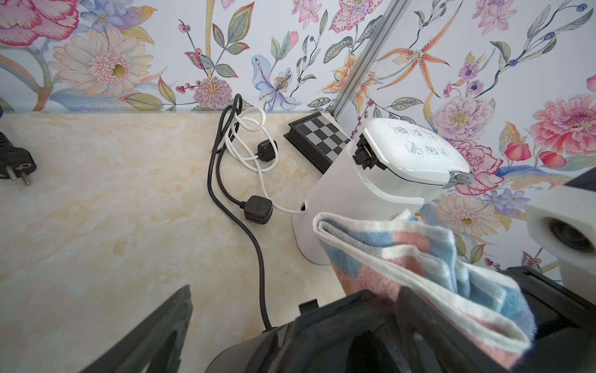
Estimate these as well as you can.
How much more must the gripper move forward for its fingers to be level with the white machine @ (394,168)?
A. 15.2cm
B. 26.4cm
A
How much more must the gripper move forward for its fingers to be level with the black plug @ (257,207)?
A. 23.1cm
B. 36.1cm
A
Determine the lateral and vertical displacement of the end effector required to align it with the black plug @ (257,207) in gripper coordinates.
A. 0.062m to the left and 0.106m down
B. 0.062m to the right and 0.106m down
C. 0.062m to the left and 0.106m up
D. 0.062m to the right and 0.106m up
A
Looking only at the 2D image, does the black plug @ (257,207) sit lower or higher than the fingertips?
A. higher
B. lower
A
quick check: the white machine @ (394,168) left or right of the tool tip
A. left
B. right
B
